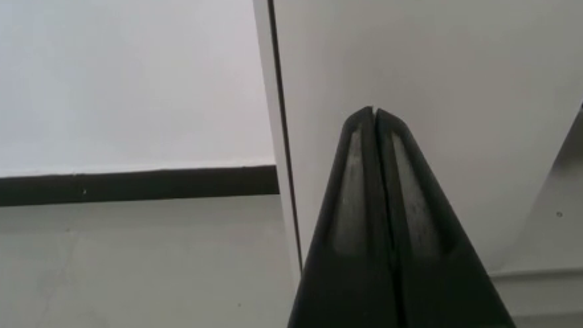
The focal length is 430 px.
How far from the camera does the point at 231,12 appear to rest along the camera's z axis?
1.754ft

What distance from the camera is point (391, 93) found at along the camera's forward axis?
0.957ft

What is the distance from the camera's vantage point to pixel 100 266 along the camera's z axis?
0.70 metres

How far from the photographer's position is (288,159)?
334mm

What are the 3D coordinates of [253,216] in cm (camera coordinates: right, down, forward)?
(-5.9, 8.5, 73.2)

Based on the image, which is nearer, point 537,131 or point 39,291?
point 537,131

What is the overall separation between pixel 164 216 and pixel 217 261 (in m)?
0.13

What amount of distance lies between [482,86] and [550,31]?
0.179 ft

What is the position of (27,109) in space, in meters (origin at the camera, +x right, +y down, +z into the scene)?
(-0.369, -0.079, 0.653)

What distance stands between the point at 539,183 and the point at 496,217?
0.183ft

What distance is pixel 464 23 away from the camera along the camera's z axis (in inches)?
9.99

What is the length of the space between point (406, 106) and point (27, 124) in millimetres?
595

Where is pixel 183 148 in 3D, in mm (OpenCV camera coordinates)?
(-165, -25, 701)

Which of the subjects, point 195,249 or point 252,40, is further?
point 195,249

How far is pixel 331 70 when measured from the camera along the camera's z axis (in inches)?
10.93

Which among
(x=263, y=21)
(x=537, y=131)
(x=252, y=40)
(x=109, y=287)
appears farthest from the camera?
(x=109, y=287)

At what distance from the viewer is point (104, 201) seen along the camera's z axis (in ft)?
2.56

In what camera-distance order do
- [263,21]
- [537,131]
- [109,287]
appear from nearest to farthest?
1. [263,21]
2. [537,131]
3. [109,287]

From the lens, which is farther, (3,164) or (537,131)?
(3,164)

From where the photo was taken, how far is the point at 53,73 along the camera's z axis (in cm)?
60.9

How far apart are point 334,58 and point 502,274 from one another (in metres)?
0.38

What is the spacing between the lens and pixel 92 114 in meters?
0.66

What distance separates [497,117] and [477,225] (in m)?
0.14
